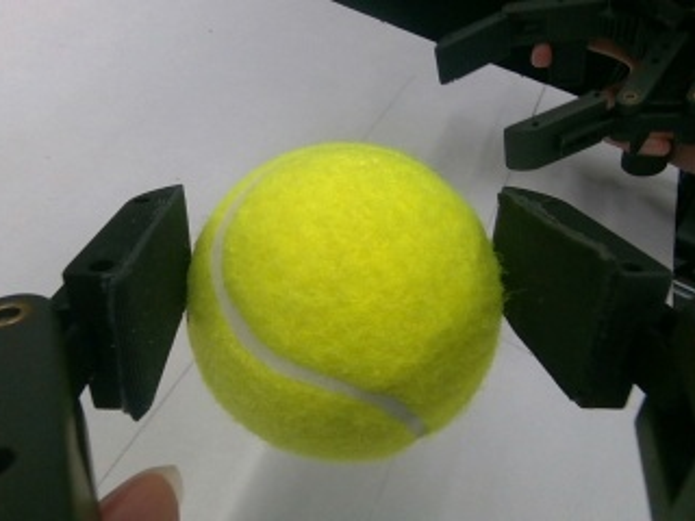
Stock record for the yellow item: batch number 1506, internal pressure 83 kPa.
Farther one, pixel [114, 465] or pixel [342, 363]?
pixel [114, 465]
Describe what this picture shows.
A bright yellow-green tennis ball is held between two black gripper jaws above a pale floor, with another dark gripper and some fingers at the upper right.
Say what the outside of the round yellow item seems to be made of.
Its outside seems to be made of fuzzy felt.
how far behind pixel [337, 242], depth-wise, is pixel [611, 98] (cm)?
Around 14.4 cm, I think.
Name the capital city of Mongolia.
Ulaanbaatar
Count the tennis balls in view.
Just one
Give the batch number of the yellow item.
1506
